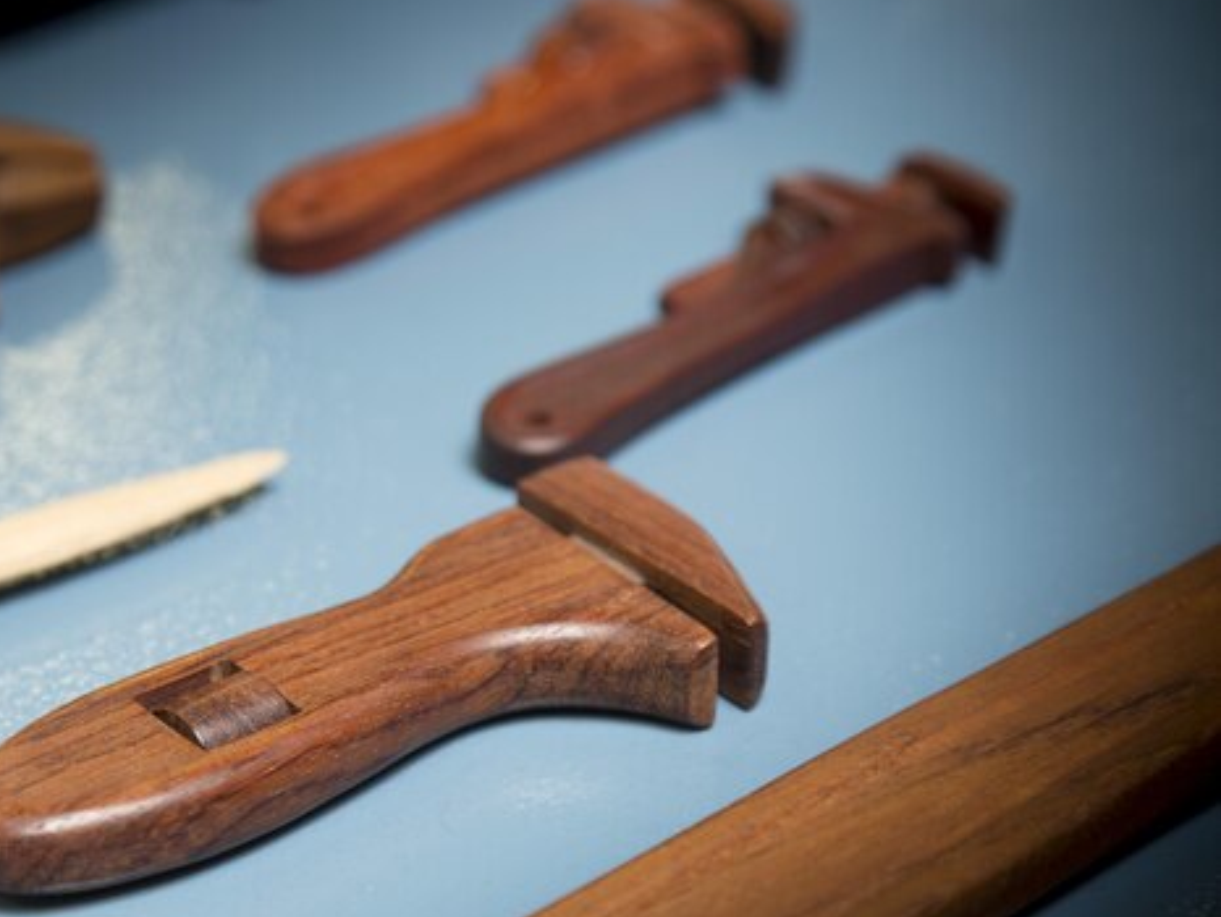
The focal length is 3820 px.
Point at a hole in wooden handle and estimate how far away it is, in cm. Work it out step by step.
Location: (218, 706)
Endpoints: (142, 706), (292, 703)
Apparent size = sqrt((292 - 142)**2 + (706 - 703)**2) = 150 px
Actual size ~ 2.3 cm
Depth = focal length * actual size / apparent size = 3820 * 2.3 / 150 = 58.6 cm
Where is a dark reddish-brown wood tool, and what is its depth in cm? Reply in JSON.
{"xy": [368, 687], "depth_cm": 58.4}
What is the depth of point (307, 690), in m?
0.582
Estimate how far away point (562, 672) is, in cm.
60.0
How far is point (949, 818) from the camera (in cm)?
56.0
